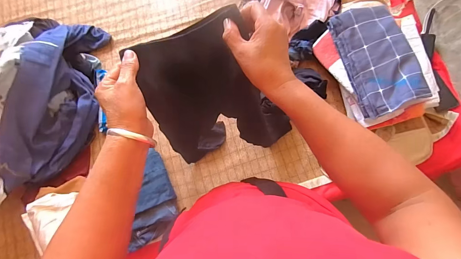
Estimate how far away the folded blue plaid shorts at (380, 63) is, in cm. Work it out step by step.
Opposite edges: (353, 7), (400, 111)
Actual span: about 36.4 cm
Span in pixels = sqrt((400 - 353)^2 + (111 - 7)^2) = 114 px
Focal length: about 260 px
Depth = focal length * actual span / span in pixels = 260 * 36.4 / 114 = 83.0 cm
